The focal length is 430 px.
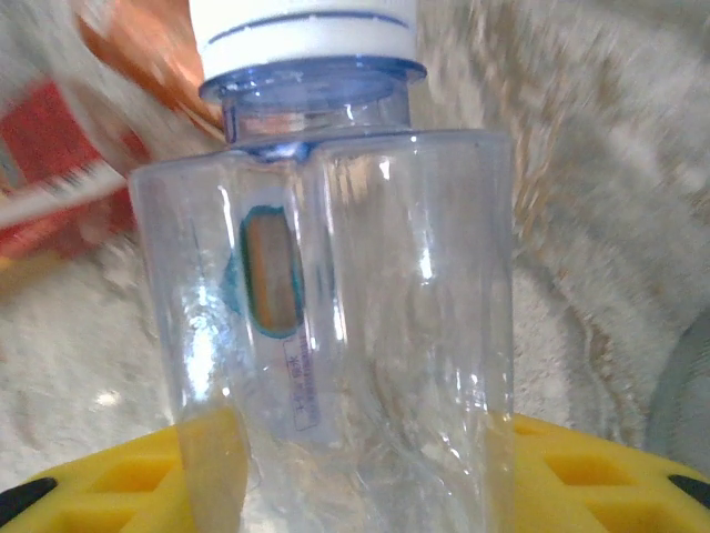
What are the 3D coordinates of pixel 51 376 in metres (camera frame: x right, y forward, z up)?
(-0.177, 0.248, -0.064)

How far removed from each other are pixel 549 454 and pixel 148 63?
226 millimetres

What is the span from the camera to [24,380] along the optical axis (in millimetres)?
249

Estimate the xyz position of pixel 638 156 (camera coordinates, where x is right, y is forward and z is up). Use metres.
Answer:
(0.154, 0.234, 0.061)

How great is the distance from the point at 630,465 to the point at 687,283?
209 millimetres

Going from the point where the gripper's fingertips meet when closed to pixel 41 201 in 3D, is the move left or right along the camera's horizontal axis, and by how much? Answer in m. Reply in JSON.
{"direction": "left", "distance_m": 0.143}

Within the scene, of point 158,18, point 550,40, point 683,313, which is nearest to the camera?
point 158,18

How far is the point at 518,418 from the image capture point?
8.5 cm

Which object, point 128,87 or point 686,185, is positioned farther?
point 128,87

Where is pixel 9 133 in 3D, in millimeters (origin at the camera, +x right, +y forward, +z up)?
(-156, 193, 60)

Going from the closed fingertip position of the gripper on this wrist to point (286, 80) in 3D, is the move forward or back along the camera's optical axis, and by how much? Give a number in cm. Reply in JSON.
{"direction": "back", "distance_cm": 3.9}

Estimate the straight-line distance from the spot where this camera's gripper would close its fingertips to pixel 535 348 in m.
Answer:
0.165

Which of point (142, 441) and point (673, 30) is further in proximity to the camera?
point (673, 30)

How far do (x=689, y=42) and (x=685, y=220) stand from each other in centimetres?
10.0

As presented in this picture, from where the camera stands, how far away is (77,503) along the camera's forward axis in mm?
59

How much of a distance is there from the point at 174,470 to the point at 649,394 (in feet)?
0.786

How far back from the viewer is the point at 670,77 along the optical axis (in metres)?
0.237

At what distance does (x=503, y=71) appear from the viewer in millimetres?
245

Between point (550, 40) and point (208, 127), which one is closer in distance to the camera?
point (208, 127)

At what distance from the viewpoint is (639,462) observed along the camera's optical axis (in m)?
0.066

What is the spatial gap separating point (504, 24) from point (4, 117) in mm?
260

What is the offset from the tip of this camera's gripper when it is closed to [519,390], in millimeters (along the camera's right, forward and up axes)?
(85, 134, -30)

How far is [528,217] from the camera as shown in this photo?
23.6 centimetres

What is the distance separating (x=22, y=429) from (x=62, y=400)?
1.12 inches

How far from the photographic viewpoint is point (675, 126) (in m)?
0.234

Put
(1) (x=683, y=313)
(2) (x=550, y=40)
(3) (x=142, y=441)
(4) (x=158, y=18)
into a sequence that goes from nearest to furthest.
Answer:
(3) (x=142, y=441) < (4) (x=158, y=18) < (1) (x=683, y=313) < (2) (x=550, y=40)

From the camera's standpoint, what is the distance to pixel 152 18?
19.9 cm
